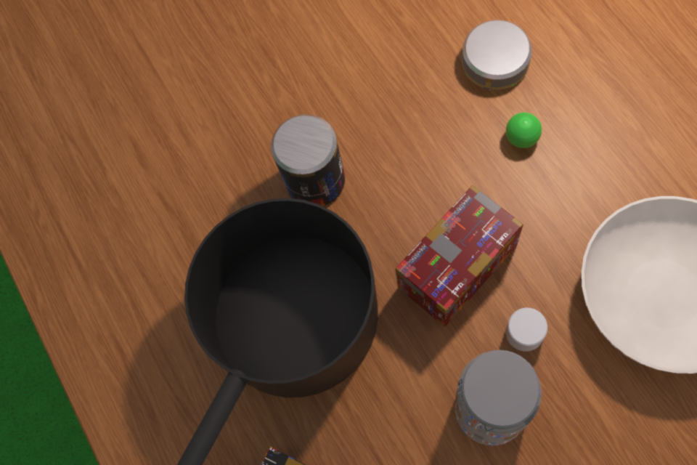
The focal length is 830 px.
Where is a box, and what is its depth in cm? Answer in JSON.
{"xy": [458, 255], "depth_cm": 90.1}
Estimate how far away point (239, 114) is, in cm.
107.1
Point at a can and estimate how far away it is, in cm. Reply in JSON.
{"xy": [308, 159], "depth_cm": 91.9}
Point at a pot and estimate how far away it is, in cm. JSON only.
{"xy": [279, 305], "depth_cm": 97.6}
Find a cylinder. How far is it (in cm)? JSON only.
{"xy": [526, 329], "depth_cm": 91.1}
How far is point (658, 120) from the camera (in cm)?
101.4
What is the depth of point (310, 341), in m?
0.958
